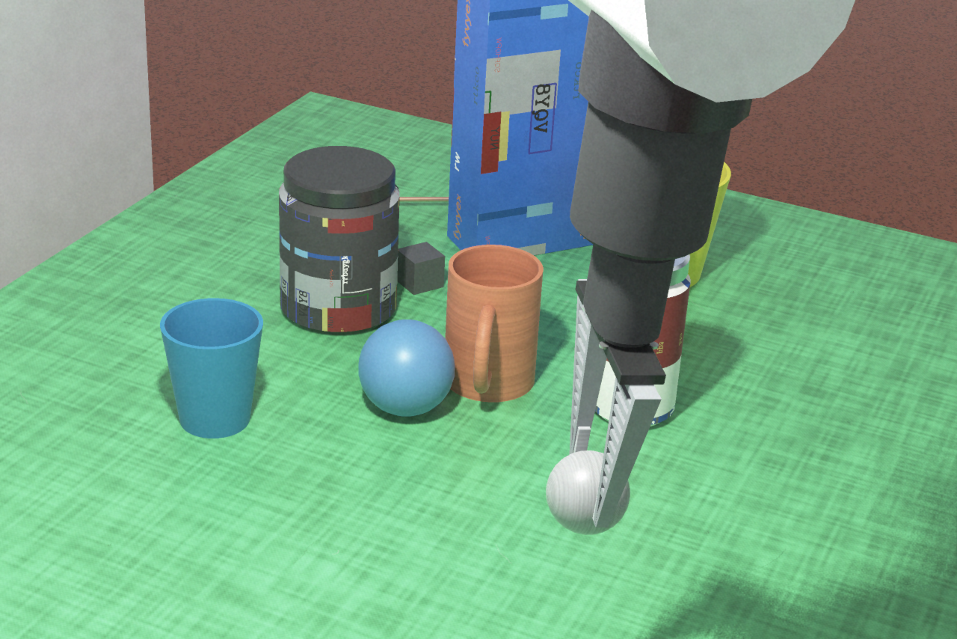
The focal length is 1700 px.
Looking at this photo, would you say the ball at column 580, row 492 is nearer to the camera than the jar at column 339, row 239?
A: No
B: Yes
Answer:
B
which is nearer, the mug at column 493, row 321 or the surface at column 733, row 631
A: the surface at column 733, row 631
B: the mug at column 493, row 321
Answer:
A
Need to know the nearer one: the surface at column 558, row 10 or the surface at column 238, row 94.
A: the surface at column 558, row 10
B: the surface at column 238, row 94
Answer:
A
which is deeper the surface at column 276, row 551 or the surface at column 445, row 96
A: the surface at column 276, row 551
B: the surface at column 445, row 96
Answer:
B
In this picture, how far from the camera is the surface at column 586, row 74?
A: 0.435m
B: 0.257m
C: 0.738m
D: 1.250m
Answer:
C
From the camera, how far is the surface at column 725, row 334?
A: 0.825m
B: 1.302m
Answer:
B
